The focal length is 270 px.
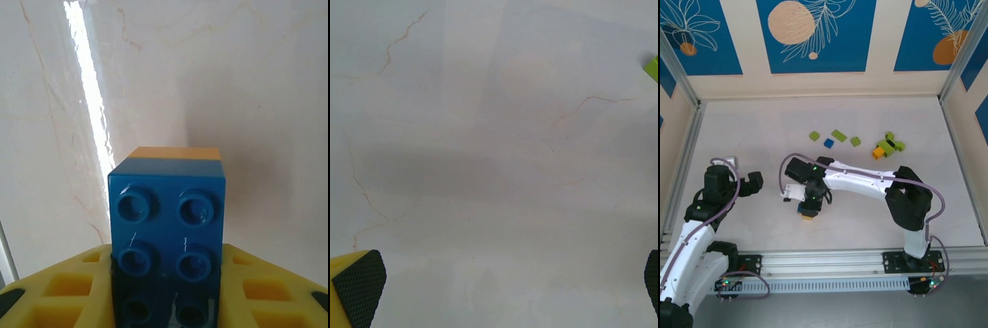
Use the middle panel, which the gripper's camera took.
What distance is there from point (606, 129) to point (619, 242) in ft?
0.400

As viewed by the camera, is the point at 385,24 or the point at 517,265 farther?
the point at 385,24

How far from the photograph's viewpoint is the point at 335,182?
219 mm

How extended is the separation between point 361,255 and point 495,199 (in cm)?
15.8

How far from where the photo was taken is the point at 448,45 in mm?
293

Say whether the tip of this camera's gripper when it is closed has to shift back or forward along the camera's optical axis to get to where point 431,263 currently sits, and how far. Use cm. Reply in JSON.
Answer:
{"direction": "forward", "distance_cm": 11.7}

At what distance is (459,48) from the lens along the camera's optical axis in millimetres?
294

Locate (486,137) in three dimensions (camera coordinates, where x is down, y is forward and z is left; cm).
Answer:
(-2.5, 26.0, 0.7)

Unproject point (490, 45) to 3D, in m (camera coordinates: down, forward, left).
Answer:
(-0.134, 0.305, 0.004)

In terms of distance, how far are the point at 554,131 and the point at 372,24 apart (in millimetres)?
219

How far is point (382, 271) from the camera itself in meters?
0.096

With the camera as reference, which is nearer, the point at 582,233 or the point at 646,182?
the point at 582,233

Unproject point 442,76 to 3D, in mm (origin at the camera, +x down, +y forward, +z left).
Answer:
(-89, 276, 52)

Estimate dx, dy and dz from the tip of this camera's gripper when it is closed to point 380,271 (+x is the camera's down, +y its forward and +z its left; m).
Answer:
(0.003, 0.003, 0.047)

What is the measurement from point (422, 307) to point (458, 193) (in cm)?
9.0

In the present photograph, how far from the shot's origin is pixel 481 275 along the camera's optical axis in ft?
0.702

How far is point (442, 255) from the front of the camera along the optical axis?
0.214 meters

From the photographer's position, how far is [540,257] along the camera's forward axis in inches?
8.97

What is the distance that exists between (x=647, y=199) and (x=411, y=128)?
247 mm

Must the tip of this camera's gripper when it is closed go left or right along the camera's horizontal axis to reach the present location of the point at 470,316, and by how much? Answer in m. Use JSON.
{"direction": "left", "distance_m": 0.025}

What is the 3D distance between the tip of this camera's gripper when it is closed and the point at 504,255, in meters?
0.136

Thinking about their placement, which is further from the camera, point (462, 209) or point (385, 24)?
point (385, 24)

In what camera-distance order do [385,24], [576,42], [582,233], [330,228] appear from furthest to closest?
[576,42] > [385,24] > [582,233] > [330,228]

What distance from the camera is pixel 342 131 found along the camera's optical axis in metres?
0.235

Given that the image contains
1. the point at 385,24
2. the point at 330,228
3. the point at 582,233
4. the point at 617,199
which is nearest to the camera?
the point at 330,228

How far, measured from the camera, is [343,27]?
0.274 meters

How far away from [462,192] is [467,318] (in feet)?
0.320
